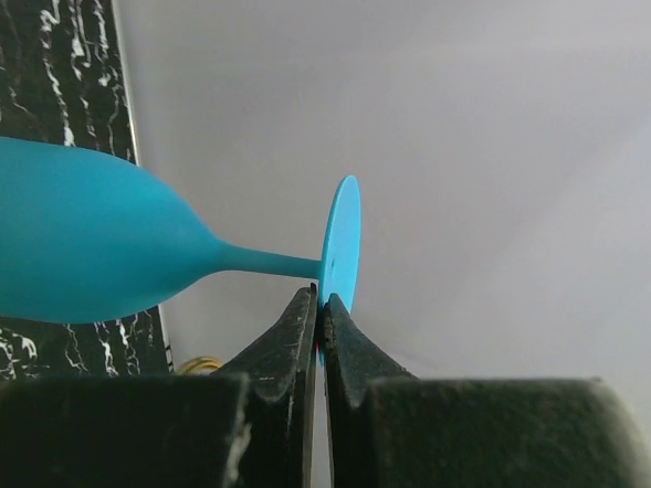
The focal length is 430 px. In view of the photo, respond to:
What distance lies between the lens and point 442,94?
519mm

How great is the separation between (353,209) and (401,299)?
0.442 m

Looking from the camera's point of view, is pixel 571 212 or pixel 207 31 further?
pixel 207 31

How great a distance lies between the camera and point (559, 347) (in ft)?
1.829

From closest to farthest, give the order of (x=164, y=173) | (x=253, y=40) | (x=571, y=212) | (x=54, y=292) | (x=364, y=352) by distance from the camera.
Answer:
(x=364, y=352), (x=54, y=292), (x=571, y=212), (x=253, y=40), (x=164, y=173)

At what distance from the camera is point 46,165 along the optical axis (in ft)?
0.547

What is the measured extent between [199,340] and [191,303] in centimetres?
6.8

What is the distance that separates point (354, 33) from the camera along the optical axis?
53.1cm

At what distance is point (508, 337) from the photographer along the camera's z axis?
1.877 feet

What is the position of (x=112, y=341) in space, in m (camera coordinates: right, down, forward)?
(-0.280, 0.128, 0.563)

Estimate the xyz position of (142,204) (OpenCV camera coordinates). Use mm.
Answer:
(-73, -16, 171)

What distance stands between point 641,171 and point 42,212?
22.28 inches

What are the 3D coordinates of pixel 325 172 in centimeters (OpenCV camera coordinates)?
(0.0, -9.5, 58.0)

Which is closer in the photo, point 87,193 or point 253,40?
point 87,193

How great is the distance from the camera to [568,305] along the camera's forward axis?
53.8cm

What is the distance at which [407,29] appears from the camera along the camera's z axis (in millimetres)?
515

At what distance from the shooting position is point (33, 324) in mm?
451

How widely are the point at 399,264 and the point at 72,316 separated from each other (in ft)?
1.509

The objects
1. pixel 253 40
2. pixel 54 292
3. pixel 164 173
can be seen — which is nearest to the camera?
pixel 54 292

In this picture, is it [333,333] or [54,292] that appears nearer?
[333,333]

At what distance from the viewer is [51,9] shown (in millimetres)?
463

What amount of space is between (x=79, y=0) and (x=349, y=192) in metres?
0.520
